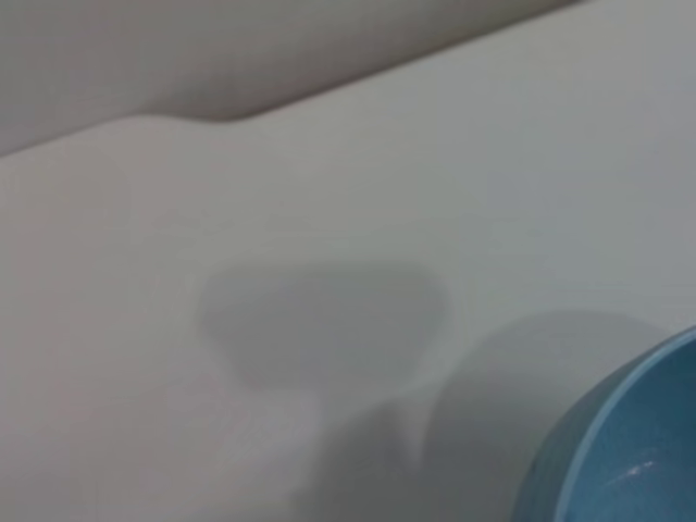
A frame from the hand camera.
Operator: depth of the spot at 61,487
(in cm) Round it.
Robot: 25 cm
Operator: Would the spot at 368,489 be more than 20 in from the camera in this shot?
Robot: no
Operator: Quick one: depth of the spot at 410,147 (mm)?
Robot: 319 mm
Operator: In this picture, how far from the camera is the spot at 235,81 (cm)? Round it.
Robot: 33 cm
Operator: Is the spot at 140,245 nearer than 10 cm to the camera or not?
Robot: no
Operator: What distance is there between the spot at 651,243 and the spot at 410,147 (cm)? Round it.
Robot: 12 cm
